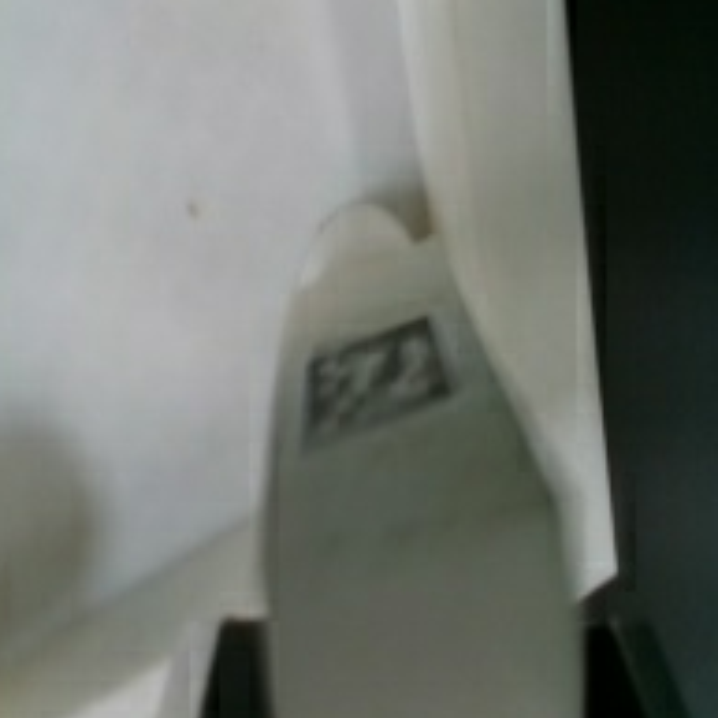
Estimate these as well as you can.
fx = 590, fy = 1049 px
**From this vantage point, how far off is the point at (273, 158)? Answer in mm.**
134 mm

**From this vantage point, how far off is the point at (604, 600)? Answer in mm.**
164 mm

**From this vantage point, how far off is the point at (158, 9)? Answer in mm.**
127 mm

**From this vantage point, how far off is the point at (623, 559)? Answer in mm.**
162 mm

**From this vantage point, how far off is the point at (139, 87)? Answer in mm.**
130 mm

